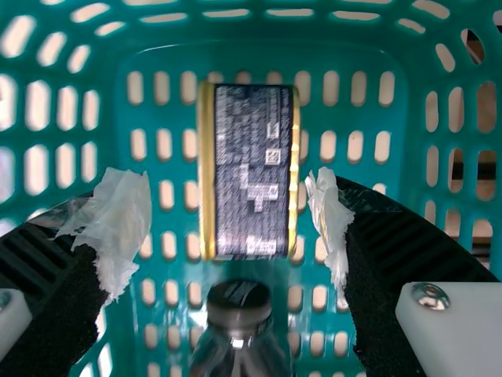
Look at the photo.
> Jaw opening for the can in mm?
51 mm.
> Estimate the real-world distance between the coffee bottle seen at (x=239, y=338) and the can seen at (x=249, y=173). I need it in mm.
95 mm.
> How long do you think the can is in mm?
88 mm.
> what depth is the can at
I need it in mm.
155 mm.
